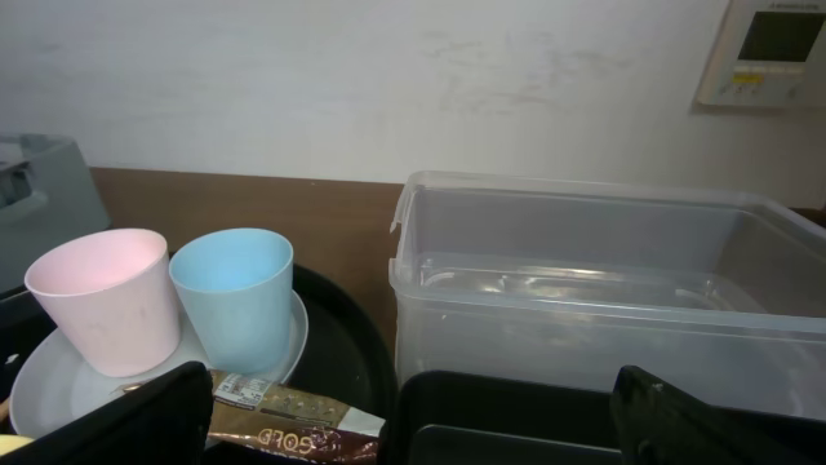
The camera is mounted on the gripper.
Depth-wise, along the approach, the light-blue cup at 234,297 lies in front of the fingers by 13.7 centimeters.
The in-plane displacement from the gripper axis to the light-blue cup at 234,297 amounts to 10.5 centimeters to the left and 6.8 centimeters down.
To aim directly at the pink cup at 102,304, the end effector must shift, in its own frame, down.
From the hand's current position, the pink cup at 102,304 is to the left.
